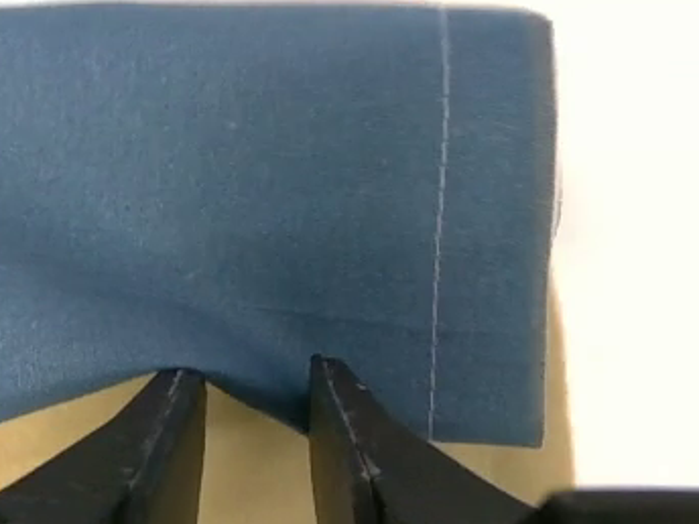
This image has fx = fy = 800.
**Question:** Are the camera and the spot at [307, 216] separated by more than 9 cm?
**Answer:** Yep

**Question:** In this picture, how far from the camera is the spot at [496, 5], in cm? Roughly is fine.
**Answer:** 19 cm

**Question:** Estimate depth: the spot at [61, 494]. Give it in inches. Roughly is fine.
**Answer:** 3 in

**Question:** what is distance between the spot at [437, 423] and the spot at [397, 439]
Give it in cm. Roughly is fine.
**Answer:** 7 cm

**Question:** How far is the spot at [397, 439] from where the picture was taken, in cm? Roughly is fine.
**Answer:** 10 cm

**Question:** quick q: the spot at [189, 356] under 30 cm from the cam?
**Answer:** Yep

